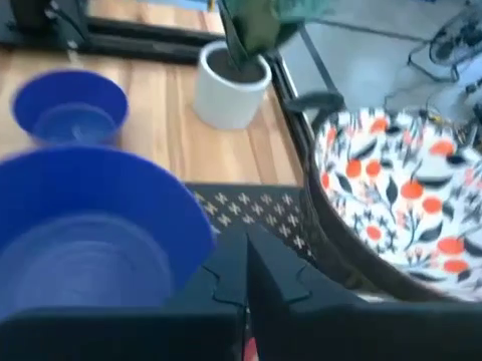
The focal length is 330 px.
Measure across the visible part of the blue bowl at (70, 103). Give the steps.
Actual size ≈ 11.9 cm
Opposite edges: (13, 105), (127, 108)
Apparent size = sqrt((127 - 13)^2 + (108 - 105)^2) = 114 px
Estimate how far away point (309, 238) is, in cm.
17.1
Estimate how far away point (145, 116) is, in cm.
43.2
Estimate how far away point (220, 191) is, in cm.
22.0
